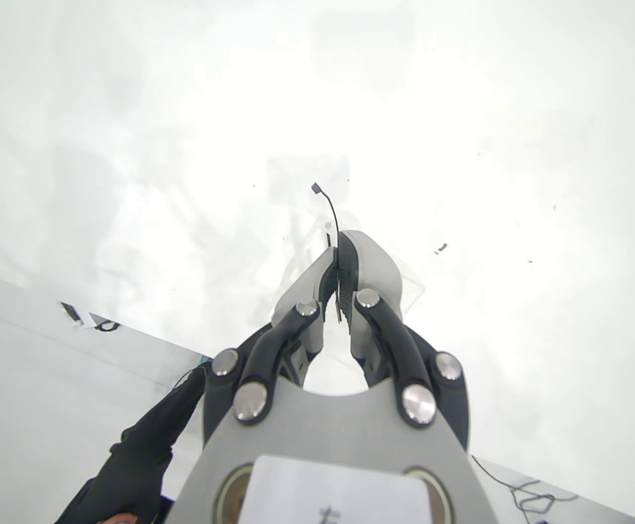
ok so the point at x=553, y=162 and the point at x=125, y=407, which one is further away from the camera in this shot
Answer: The point at x=125, y=407.
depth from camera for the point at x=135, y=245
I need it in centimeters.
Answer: 20.7 cm.
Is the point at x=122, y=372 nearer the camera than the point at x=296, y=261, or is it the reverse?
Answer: The point at x=296, y=261.
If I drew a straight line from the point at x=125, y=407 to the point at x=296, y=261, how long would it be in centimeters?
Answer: 172.7 cm.
